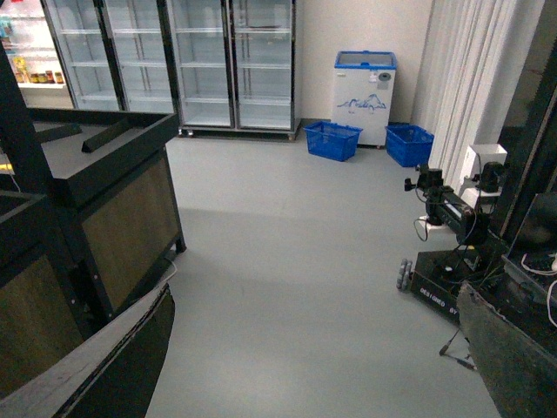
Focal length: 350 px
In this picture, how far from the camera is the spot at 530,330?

7.7cm

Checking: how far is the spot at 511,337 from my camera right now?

7.9cm

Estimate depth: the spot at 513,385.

7.9cm

